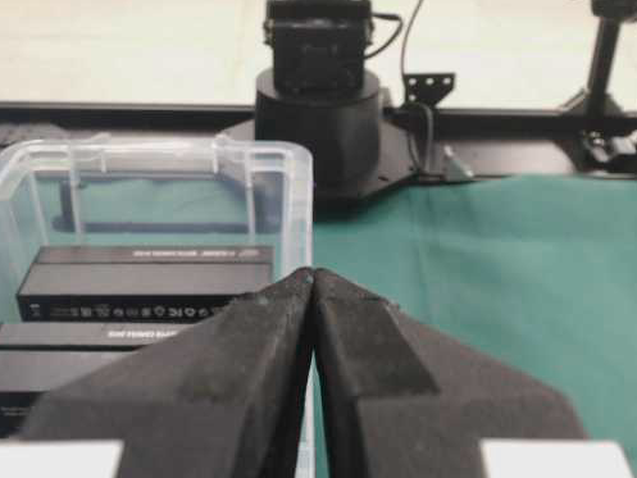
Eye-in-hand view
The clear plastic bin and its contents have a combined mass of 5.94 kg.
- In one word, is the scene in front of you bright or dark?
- Bright
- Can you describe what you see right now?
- I see my dark gripper fingers in front of a clear plastic bin holding black boxes, with green fabric to the right and a black robot base behind.
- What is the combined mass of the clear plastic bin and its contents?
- Their combined mass is 5.94 kg.
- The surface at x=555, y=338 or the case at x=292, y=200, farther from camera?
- The surface at x=555, y=338
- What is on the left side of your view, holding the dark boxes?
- It is a clear plastic bin.
